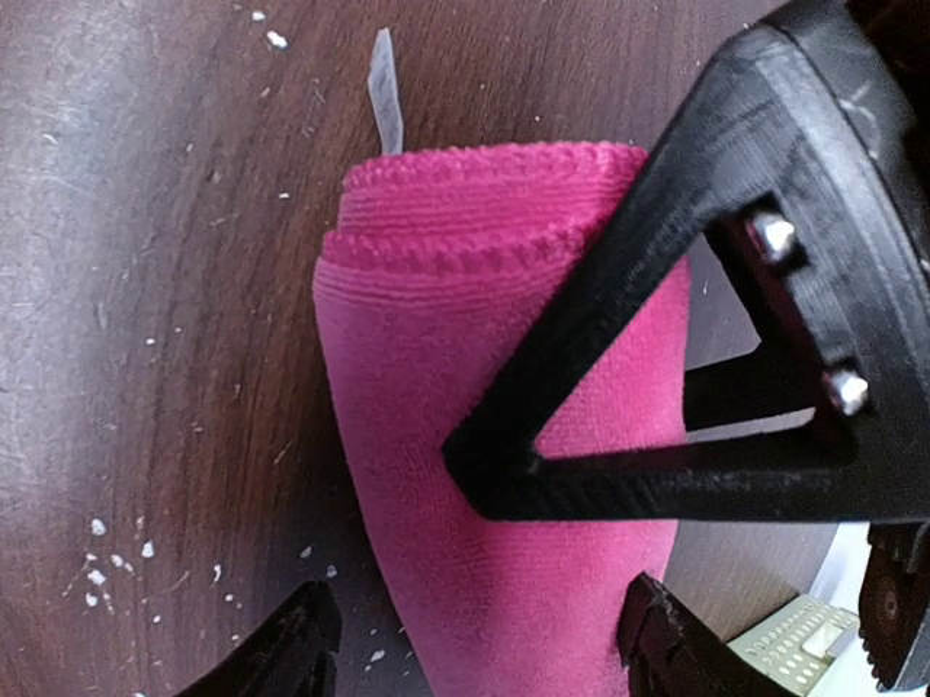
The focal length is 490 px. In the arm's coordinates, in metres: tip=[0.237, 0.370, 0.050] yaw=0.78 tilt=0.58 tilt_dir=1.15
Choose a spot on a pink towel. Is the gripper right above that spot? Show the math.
Pink towel: pixel (454, 246)
Where the gripper would land: (480, 609)
Offset right in the image ≈ -0.008 m
Offset up in the image ≈ 0.073 m
Image right, in the arm's axes = (cos(yaw), sin(yaw)) = (cos(0.78), sin(0.78)) = (0.711, 0.703)
Image up, in the arm's axes = (-sin(yaw), cos(yaw)) = (-0.703, 0.711)
Move = offset right × image right + offset up × image up = -0.008 × (0.711, 0.703) + 0.073 × (-0.703, 0.711) = (-0.057, 0.046) m
Goal = tip + move = (0.237, 0.370) + (-0.057, 0.046) = (0.180, 0.416) m
Length of the move = √((-0.057)² + 0.046²) = 0.073 m
Lined up (within 0.02 m)? 0.073 ≥ 0.02, so no
